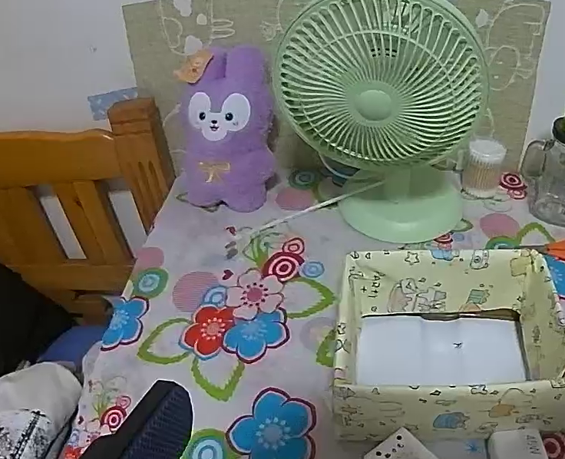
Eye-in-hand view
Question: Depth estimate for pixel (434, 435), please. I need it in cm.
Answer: 37.6

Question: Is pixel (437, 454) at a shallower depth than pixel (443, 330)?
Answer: Yes

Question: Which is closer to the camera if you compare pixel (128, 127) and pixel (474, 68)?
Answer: pixel (474, 68)

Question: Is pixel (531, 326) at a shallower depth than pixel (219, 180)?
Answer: Yes

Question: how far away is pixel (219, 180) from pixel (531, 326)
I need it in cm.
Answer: 44.5

